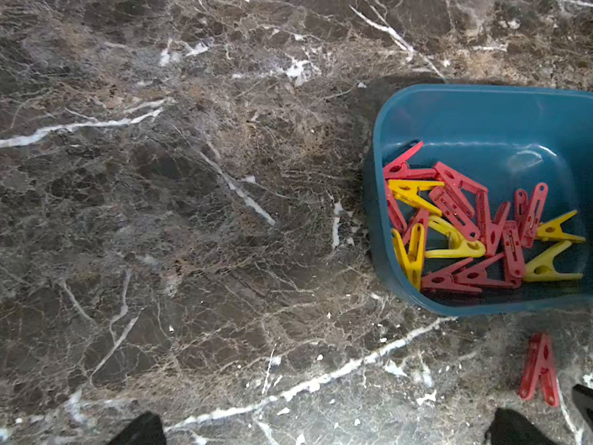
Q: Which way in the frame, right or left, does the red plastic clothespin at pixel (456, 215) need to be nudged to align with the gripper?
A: left
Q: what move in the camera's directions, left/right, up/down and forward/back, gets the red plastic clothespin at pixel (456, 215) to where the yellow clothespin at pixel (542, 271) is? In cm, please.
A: right: 8.3 cm, down: 4.8 cm, forward: 0.9 cm
